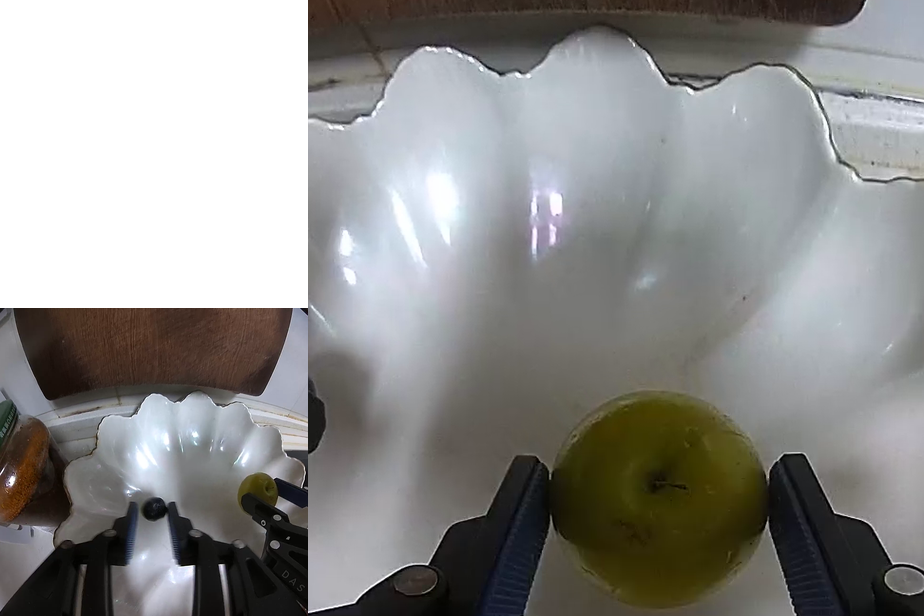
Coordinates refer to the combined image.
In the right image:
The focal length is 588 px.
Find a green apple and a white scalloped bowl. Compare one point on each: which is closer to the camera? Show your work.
Green apple: pixel (657, 498), depth: about 10.7 cm
White scalloped bowl: pixel (556, 210), depth: about 20.2 cm
Comparison: 10.7 < 20.2
Closer to the camera: green apple
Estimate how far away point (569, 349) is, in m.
0.191
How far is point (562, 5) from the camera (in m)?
0.143
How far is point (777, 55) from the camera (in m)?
0.181
